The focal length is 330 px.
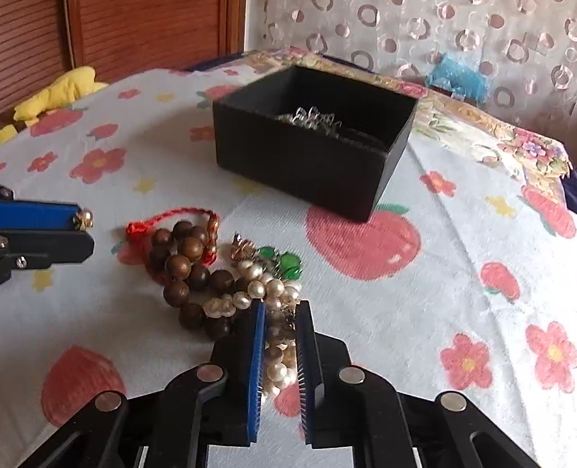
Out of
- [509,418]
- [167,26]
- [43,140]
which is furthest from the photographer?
[167,26]

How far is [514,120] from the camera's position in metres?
1.57

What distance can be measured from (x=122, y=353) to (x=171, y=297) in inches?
1.59

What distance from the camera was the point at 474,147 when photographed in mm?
945

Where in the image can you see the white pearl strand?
(276, 350)

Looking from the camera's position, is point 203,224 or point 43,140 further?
point 43,140

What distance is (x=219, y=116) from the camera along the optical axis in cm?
22.0

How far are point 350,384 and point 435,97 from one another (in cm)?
139.7

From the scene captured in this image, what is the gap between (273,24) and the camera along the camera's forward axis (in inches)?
77.09

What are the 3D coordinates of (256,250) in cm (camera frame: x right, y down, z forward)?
(-1.9, 1.0, 19.5)

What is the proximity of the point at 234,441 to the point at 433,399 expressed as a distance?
115 millimetres

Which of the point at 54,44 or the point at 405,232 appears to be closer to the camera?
the point at 405,232

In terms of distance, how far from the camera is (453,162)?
0.968 ft

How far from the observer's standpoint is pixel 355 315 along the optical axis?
17.0cm

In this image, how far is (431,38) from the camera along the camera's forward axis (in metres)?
1.59

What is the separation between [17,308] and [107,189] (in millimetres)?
118

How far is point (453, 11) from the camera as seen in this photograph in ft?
4.62

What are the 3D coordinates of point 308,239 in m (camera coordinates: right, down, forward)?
(0.012, 0.004, 0.207)
